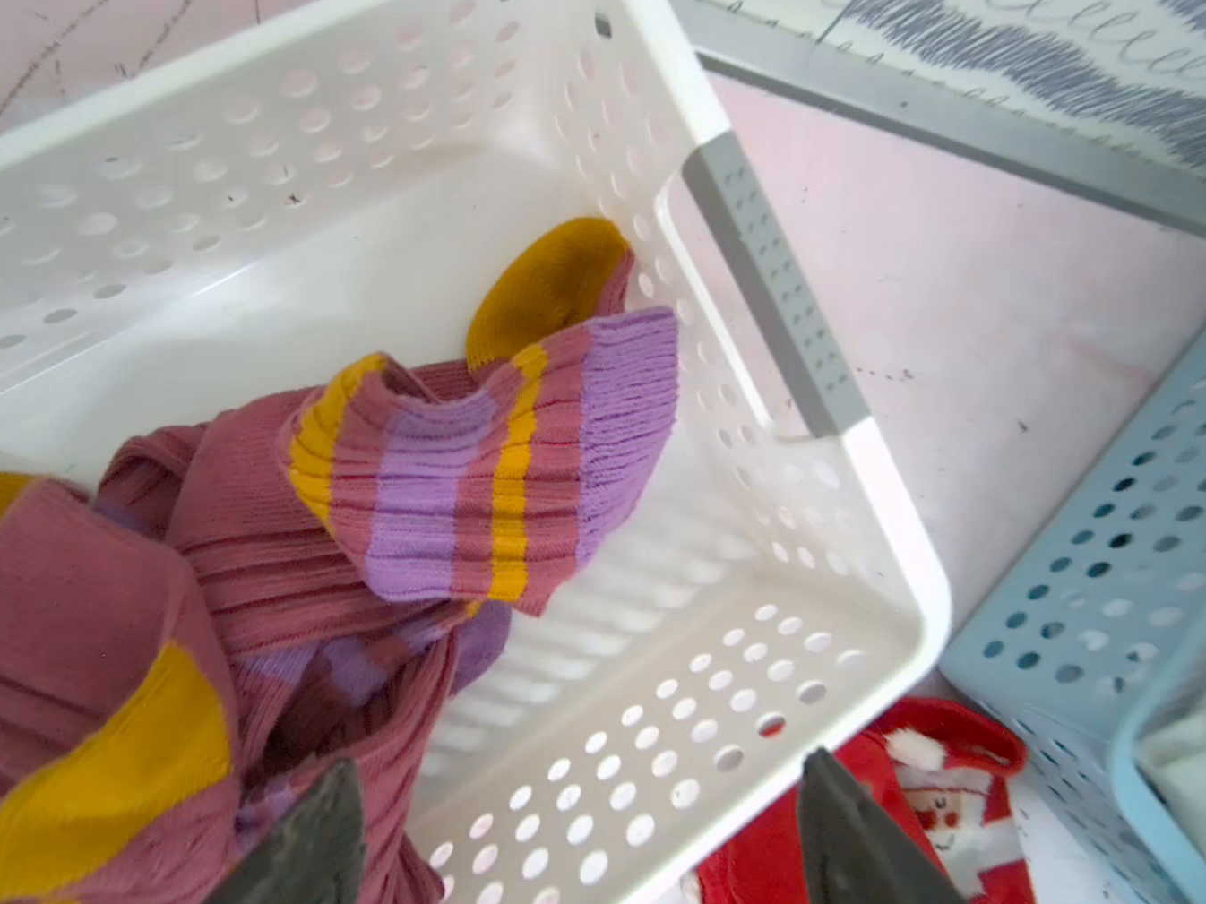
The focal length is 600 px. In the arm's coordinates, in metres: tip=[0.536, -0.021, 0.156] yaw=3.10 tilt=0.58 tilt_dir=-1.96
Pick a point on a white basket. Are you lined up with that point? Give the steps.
White basket: pixel (334, 169)
Spot straight below the gripper: (509, 630)
Offset right in the picture ≈ -0.057 m
Offset up in the picture ≈ 0.137 m
Picture right, in the arm's axes = (cos(yaw), sin(yaw)) = (cos(3.10), sin(3.10)) = (-0.999, 0.042)
Picture up, in the arm's axes = (-sin(yaw), cos(yaw)) = (-0.042, -0.999)
Move = offset right × picture right + offset up × picture up = -0.057 × (-0.999, 0.042) + 0.137 × (-0.042, -0.999) = (0.051, -0.139) m
Goal = tip + move = (0.536, -0.021) + (0.051, -0.139) = (0.587, -0.160) m
Length of the move = √(0.051² + (-0.139)²) = 0.148 m
Lined up (within 0.02 m)? 0.148 ≥ 0.02, so no
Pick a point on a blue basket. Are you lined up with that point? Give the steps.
Blue basket: pixel (1081, 648)
Spot straight below the gripper: (509, 630)
Offset right in the picture ≈ 0.193 m
Offset up in the picture ≈ -0.006 m
Picture right, in the arm's axes = (cos(yaw), sin(yaw)) = (cos(3.10), sin(3.10)) = (-0.999, 0.042)
Picture up, in the arm's axes = (-sin(yaw), cos(yaw)) = (-0.042, -0.999)
Move = offset right × picture right + offset up × picture up = 0.193 × (-0.999, 0.042) + (-0.006) × (-0.042, -0.999) = (-0.193, 0.014) m
Goal = tip + move = (0.536, -0.021) + (-0.193, 0.014) = (0.343, -0.007) m
Length of the move = √((-0.193)² + 0.014²) = 0.194 m
Lined up (within 0.02 m)? 0.194 ≥ 0.02, so no
